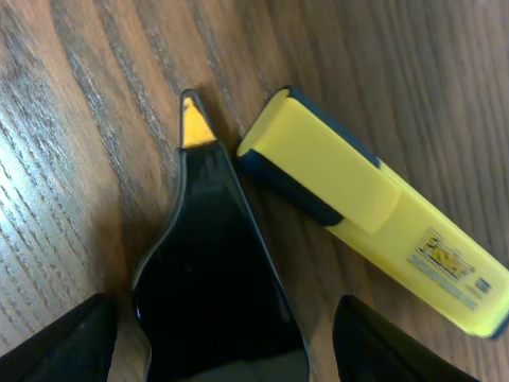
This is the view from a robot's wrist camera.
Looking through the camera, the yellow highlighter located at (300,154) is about 8.4 cm away.
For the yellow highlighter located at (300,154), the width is 2.3 cm.
